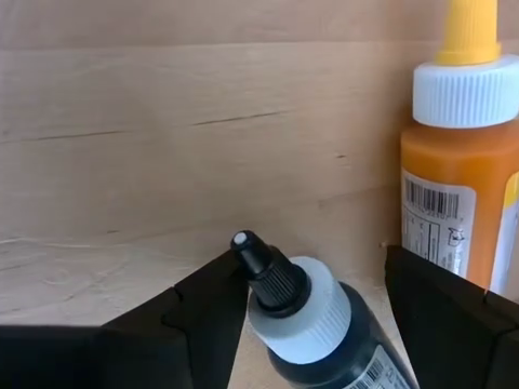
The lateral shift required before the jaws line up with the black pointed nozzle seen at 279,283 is 1.1 cm left.
